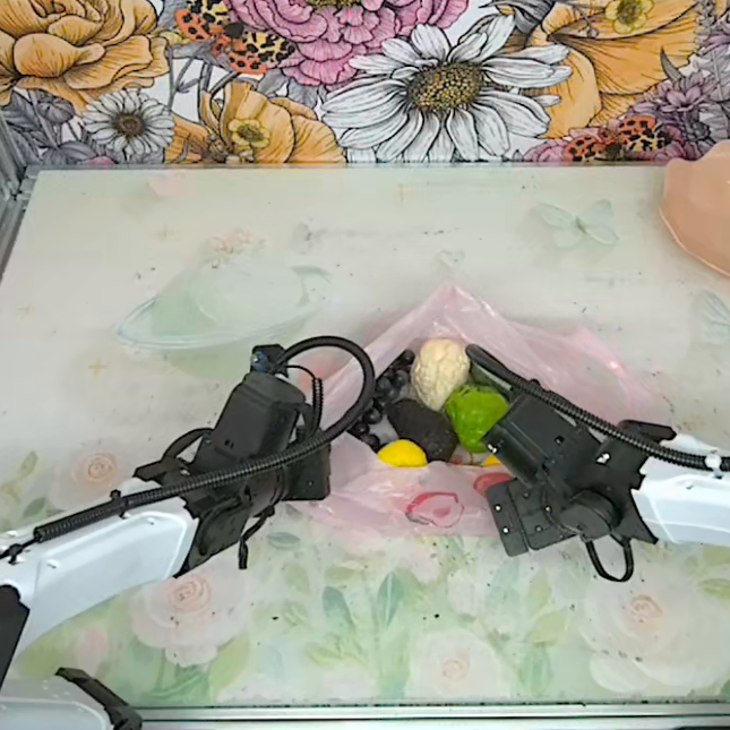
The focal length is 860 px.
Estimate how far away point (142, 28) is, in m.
1.099
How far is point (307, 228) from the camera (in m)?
1.176
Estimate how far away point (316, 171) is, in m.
1.254
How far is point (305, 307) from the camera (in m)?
1.094
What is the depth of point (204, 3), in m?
1.074
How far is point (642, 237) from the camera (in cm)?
116.5
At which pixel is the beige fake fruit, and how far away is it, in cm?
(434, 371), 95.9 cm
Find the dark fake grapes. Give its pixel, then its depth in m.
(377, 400), 0.957 m
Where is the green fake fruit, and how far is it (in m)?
(470, 409), 0.916 m
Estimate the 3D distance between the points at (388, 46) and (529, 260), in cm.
33.7
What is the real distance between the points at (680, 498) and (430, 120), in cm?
74.1
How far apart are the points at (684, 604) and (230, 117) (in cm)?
82.6
